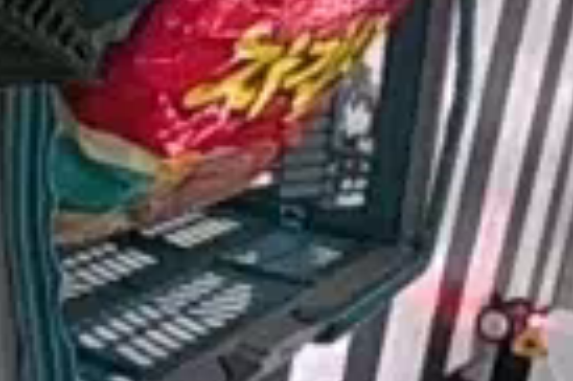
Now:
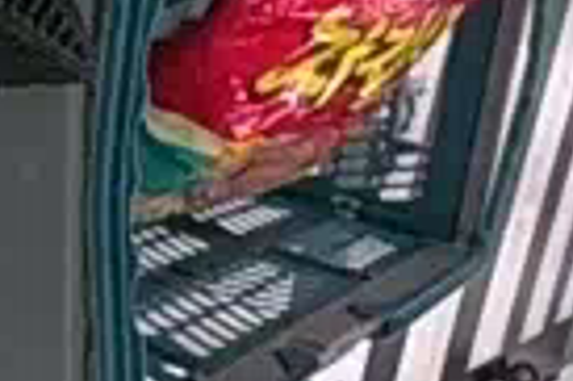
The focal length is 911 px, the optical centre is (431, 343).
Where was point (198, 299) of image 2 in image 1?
[145, 312]
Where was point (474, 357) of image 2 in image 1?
[451, 361]
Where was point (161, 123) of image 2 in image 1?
[93, 143]
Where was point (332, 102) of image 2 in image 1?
[264, 115]
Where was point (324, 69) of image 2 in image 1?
[251, 83]
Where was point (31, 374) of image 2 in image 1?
out of view
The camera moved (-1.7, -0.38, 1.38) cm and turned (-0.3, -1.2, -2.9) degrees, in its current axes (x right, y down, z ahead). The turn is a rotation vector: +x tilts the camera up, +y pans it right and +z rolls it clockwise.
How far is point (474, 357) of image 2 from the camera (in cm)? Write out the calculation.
Same point in image 1: (451, 361)
Lens distortion: small
Without the rotation = (451, 361) rotated by (0.3, 1.2, 2.9) degrees = (469, 358)
Disparity in x = 469 - 474 = -5 px, too small to triangulate
Depth by eye ≈ 430.2 cm
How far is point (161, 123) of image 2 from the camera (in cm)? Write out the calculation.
Same point in image 1: (93, 143)
Lens distortion: small
Without the rotation = (93, 143) rotated by (0.3, 1.2, 2.9) degrees = (125, 123)
Disparity in x = 125 - 161 = -36 px
Pixels from centre = 125 - 431 = -306 px
Depth = (focal length * move right - pixels from centre * move ahead) / disparity = (911 * (-1.7) - (-306) * 1.38) / (-36) = (-1548.7 - (-422.28)) / (-36) = -1126.42 / (-36) = 31.3 cm
